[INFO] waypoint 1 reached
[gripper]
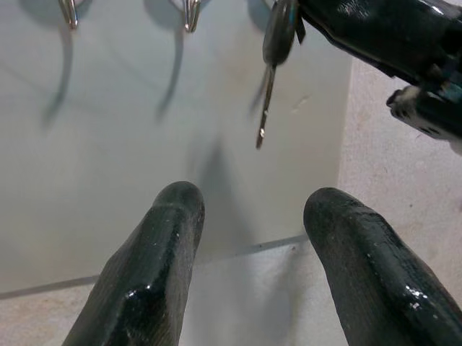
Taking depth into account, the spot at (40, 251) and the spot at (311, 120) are 206 mm apart.
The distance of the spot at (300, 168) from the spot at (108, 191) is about 140 mm.
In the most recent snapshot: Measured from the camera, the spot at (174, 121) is 186 mm away.
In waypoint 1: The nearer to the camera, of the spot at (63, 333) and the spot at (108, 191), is the spot at (108, 191).
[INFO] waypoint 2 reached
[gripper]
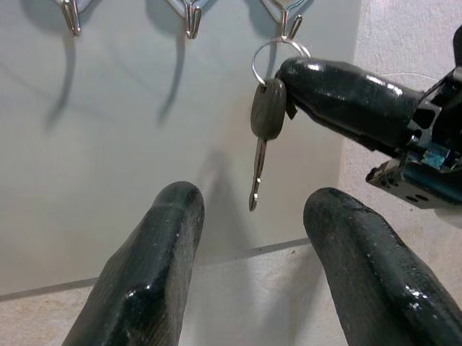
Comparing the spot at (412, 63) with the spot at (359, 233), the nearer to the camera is the spot at (359, 233).
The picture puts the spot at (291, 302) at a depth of 287 mm.
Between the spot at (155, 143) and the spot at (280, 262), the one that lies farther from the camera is the spot at (280, 262).
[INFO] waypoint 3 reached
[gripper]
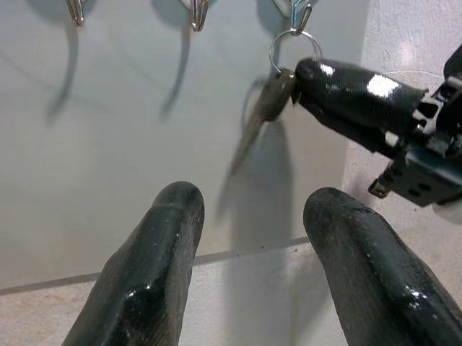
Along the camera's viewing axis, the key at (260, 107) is 196 mm out.
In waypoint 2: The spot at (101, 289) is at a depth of 59 mm.
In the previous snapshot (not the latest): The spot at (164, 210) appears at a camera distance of 76 mm.
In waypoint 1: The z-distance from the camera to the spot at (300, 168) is 230 mm.
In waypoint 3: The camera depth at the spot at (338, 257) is 78 mm.
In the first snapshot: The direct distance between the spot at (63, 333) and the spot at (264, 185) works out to 186 mm.
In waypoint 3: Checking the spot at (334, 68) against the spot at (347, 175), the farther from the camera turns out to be the spot at (347, 175).
